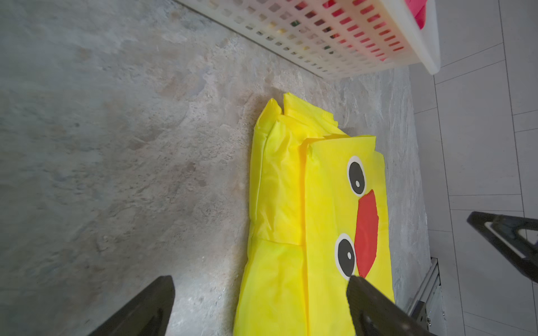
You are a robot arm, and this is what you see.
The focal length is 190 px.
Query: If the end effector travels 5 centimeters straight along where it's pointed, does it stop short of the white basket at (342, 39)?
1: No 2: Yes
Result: 2
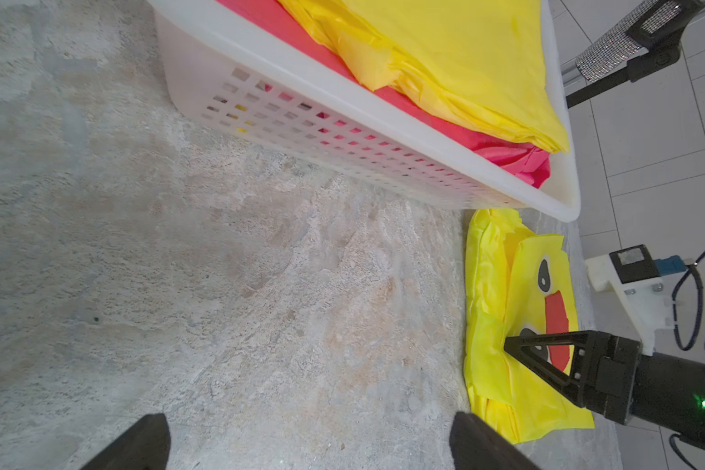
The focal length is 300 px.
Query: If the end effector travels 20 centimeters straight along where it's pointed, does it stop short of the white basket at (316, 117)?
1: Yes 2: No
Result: 2
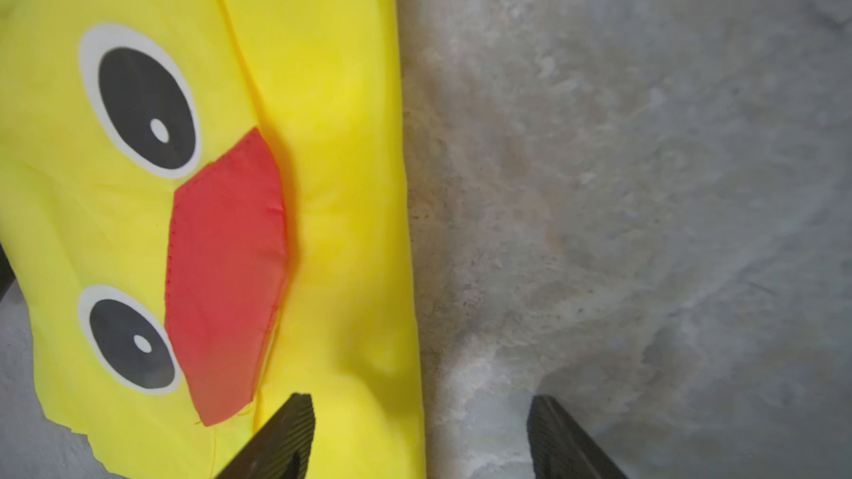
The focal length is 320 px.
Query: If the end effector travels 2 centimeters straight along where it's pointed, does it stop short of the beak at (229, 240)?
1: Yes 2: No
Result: 1
